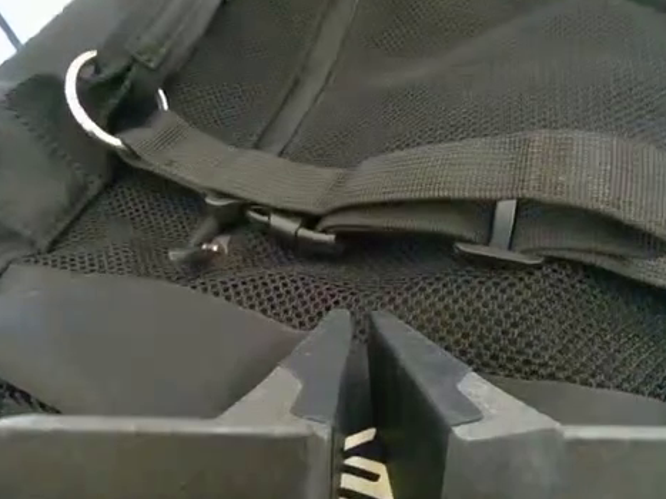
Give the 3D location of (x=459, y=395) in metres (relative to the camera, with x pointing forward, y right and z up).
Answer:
(0.066, 0.018, -0.021)

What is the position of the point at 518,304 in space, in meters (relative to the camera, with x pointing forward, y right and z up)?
(0.116, 0.046, -0.014)

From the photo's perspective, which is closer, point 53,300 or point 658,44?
point 53,300

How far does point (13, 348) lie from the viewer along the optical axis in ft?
0.40

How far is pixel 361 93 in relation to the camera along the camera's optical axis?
207mm

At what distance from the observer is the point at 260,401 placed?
6.3 centimetres

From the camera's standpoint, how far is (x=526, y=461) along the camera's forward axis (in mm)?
40

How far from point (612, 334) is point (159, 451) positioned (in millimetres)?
116

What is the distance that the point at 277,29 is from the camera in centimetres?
22.7

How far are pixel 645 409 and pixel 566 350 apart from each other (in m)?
0.02

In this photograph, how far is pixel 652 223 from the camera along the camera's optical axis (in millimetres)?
115

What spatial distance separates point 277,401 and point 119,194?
0.15 meters

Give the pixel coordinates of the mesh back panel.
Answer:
[528, 290]

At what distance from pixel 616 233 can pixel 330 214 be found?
0.262 feet

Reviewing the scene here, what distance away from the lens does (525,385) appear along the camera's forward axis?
0.11 meters

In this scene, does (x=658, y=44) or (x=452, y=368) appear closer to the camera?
(x=452, y=368)

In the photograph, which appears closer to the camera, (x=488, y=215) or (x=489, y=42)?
(x=488, y=215)

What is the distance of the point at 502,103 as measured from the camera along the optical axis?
0.577 ft
